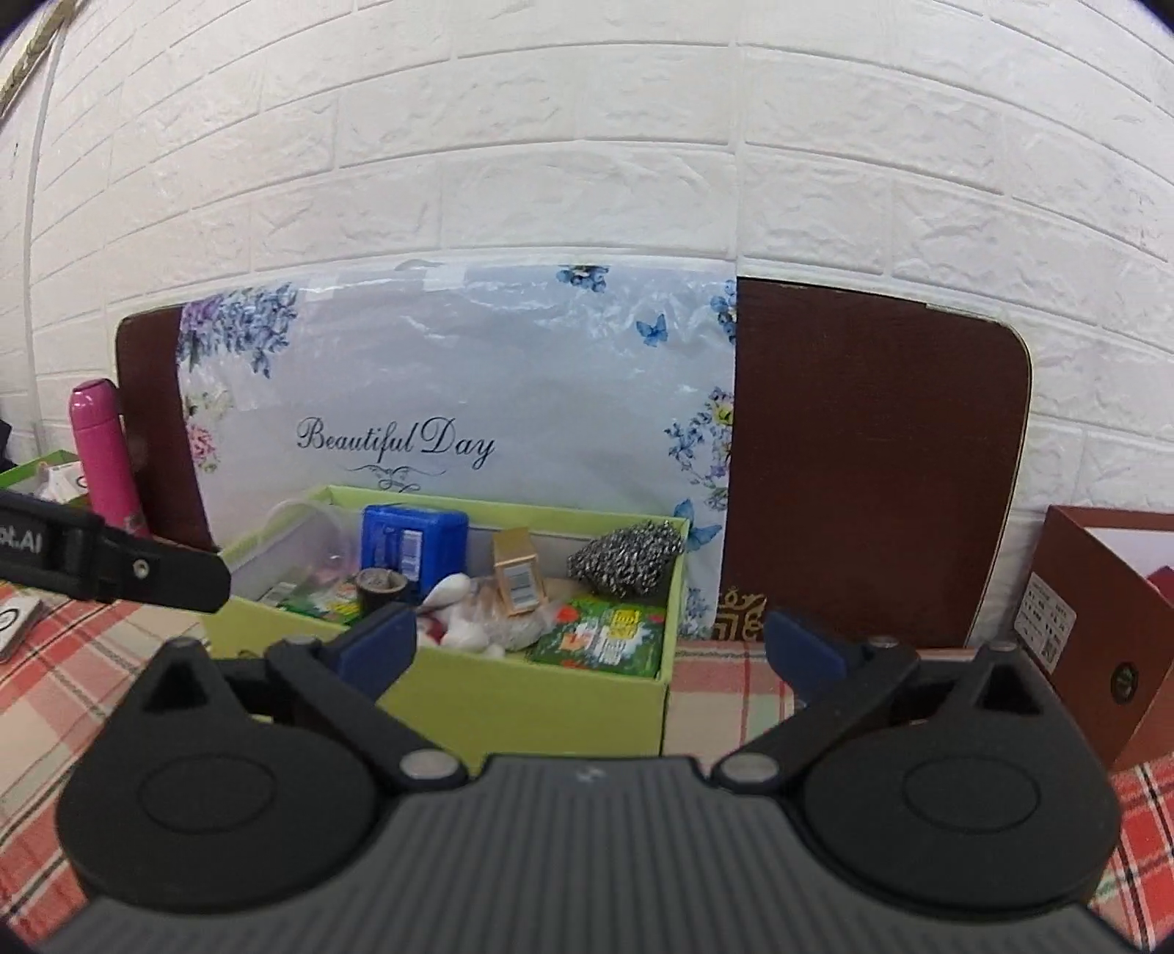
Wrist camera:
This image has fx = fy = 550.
So how far away from us is the scourer at x=624, y=557 in this picture? [cm] Round it. Tell me briefly. -> About 31 centimeters from the camera.
What's the overall length of the scourer at x=624, y=557? [cm] Round it. Tell me briefly. -> It comes to about 6 centimeters.
I'm curious how wide the scourer at x=624, y=557 is. [cm] Round it. Tell me briefly. -> Maybe 4 centimeters.
The scourer at x=624, y=557 is how far from the brown board at x=872, y=470? [cm] Round it. Tell me briefly. -> About 17 centimeters.
